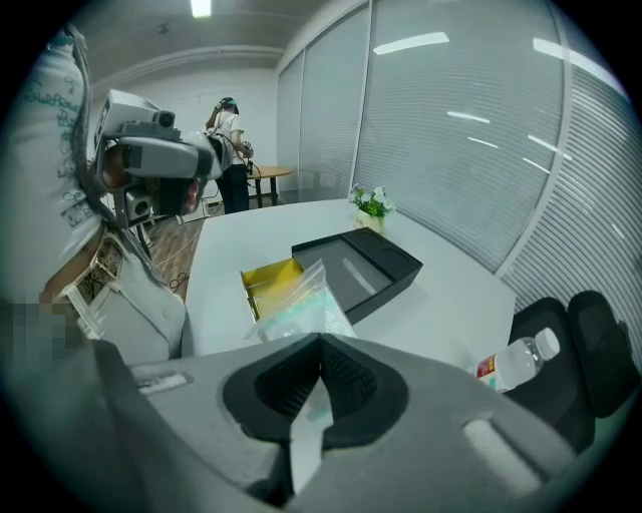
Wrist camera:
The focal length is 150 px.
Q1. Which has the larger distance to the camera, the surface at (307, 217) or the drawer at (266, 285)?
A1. the surface at (307, 217)

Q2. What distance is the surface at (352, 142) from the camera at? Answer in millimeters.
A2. 973mm

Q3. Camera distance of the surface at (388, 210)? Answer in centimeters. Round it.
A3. 49cm

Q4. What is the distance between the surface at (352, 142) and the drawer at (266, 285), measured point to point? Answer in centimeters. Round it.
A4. 120cm

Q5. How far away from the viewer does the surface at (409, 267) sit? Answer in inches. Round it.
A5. 13in

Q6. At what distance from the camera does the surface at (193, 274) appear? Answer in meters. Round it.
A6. 0.35m

